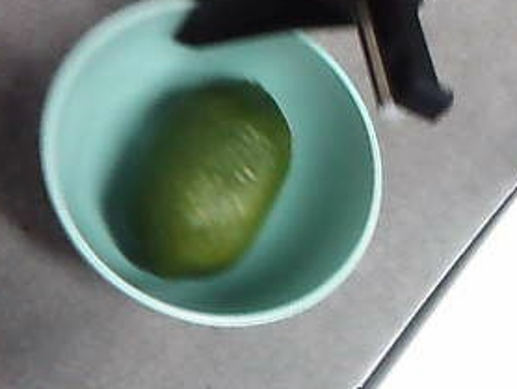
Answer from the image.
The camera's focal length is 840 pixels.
Q1. If the image were mistakenly rotated a full 360 degrees, which side of centre would the bowl at (125, 67) land on, left or right?
A1. Left.

Q2. Which side should I shove the bowl at (125, 67) from, left or right, so it slides out of the frame across the more distant side edge?
A2. Left.

